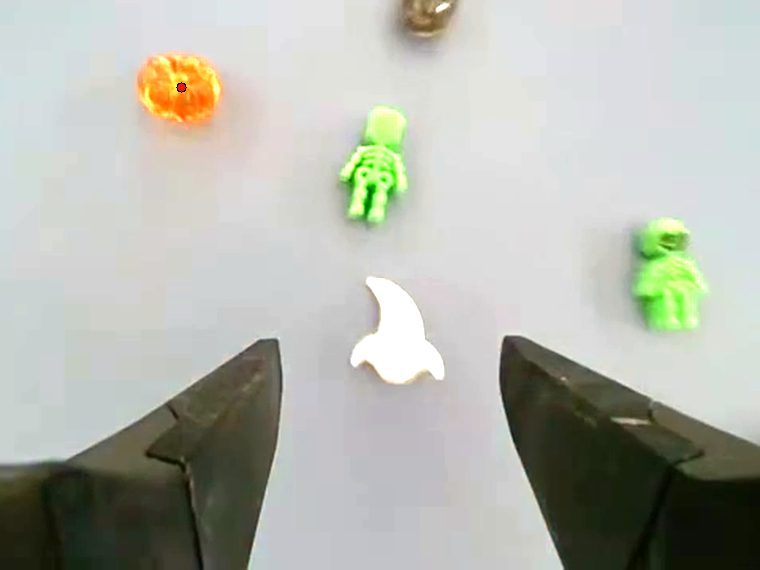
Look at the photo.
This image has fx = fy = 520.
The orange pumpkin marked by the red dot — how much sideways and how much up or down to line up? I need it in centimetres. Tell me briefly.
Approximately 5.6 centimetres to the left and 5.7 centimetres up.
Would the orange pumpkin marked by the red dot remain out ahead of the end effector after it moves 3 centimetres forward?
Yes
